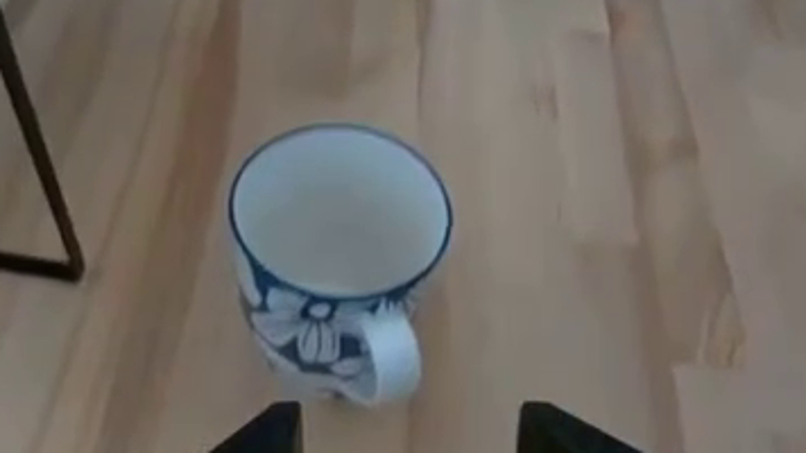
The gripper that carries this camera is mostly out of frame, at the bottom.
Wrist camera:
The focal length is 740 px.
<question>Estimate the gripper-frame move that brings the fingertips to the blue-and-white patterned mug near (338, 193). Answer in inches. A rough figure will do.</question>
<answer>left 1 in, then up 0 in, then forward 8 in</answer>
